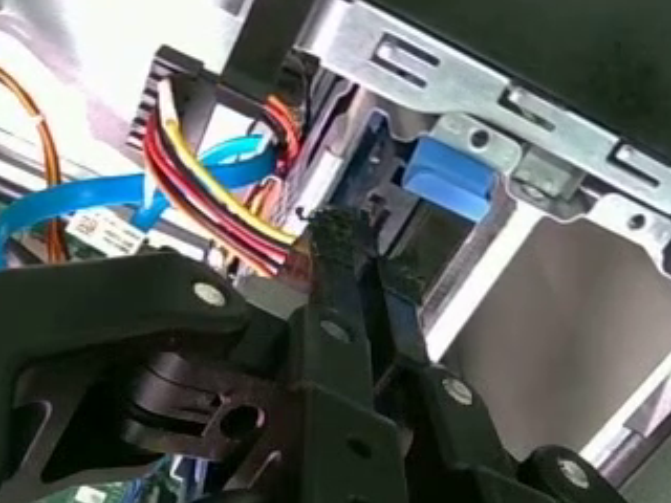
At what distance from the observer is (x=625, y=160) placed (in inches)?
5.85

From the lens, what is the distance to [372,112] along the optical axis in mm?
169

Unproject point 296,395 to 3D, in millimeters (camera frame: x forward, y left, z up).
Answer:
(99, 5, -17)

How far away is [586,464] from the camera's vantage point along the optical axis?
0.402 feet

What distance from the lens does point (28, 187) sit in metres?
0.326

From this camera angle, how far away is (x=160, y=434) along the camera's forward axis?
0.354ft

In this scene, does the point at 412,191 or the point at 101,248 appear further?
the point at 101,248

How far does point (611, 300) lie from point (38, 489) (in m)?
0.180

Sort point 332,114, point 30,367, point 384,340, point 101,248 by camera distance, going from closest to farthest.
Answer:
1. point 30,367
2. point 384,340
3. point 332,114
4. point 101,248

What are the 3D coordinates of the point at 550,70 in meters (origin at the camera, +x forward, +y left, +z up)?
(0.137, -0.034, 0.028)

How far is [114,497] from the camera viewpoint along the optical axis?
384mm

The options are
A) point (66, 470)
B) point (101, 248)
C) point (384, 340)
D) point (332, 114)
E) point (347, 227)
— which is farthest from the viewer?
point (101, 248)

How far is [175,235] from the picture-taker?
32.2cm

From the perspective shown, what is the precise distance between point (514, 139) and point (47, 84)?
8.40 inches

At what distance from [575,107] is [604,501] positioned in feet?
0.208

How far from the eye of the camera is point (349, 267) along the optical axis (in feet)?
0.488

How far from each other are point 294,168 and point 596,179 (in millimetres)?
84

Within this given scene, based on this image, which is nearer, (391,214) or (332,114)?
(391,214)

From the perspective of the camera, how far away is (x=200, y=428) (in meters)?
0.110

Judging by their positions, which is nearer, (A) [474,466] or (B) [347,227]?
(A) [474,466]

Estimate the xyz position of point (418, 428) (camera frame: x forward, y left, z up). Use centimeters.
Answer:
(11.9, -1.2, -2.6)

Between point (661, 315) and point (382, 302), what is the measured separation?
0.095 m

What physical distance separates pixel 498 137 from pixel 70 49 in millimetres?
204
